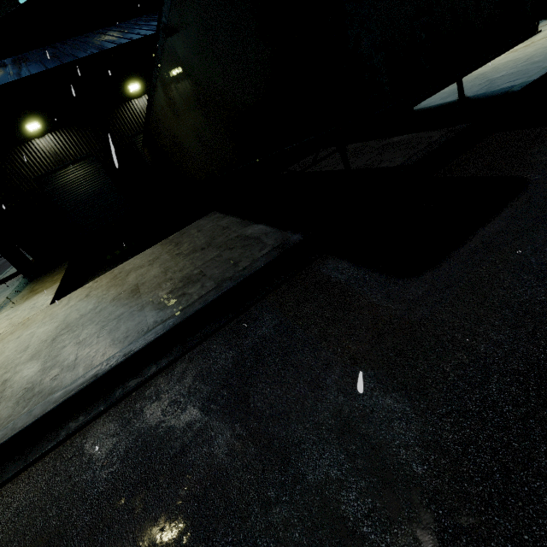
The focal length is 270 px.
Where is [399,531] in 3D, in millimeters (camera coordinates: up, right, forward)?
(-1541, 754, 1636)

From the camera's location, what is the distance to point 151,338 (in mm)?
4016

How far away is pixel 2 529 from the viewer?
272cm

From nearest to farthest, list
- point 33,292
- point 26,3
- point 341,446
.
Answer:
point 341,446 < point 33,292 < point 26,3

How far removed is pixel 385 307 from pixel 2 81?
12180 millimetres

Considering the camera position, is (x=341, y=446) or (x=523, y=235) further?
(x=523, y=235)

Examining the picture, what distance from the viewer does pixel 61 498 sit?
2744mm

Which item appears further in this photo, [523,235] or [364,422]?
[523,235]

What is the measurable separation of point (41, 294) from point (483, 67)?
1878cm

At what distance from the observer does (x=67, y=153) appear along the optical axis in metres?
13.5

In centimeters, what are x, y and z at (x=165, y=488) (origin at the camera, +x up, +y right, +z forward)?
(-189, -95, 241)

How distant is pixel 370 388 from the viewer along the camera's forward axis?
95.0 inches

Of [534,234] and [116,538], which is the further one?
[534,234]

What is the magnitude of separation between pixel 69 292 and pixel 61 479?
10078 mm

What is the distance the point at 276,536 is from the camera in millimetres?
1842

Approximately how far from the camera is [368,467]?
1.95 m

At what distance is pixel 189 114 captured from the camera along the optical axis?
6.19m

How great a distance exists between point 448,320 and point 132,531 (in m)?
3.31

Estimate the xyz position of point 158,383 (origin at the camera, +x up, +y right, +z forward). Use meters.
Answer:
(-1.44, -1.51, 3.59)

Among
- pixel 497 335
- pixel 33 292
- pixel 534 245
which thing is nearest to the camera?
pixel 497 335

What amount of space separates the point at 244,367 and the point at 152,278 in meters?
3.96

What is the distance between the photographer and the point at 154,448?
9.17 feet

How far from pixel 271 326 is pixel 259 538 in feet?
6.84
